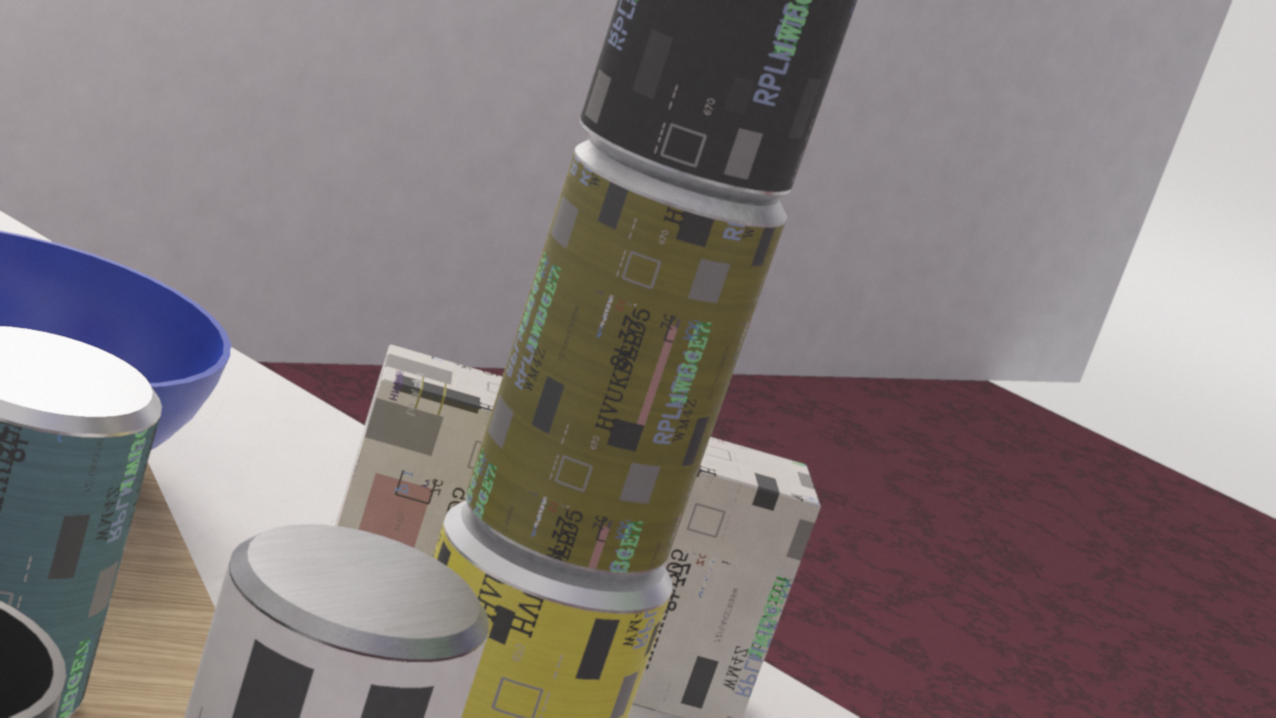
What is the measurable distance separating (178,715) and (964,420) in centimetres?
433.1

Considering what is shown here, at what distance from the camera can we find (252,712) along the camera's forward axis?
57.0 cm

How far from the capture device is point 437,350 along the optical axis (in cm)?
408.7

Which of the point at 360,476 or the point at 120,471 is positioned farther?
the point at 360,476

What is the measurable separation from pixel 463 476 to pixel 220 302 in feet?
9.765

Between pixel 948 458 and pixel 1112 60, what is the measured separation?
3.842 feet

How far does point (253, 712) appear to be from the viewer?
569mm

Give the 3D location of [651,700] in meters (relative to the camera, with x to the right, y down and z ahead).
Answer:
(0.005, 0.132, 0.832)

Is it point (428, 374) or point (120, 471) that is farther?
point (428, 374)

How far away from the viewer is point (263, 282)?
3744mm

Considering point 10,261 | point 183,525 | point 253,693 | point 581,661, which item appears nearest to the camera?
point 253,693

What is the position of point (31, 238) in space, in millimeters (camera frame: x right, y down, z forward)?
(-261, -52, 925)

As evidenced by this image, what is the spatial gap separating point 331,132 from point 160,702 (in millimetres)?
3054

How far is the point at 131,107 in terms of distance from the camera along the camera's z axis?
11.228 ft

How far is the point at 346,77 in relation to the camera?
367.6cm

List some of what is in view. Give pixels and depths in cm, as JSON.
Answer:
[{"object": "can", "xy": [619, 368], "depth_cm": 62.0}]

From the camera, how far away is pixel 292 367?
383.7 cm

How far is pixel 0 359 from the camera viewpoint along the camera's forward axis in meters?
0.653
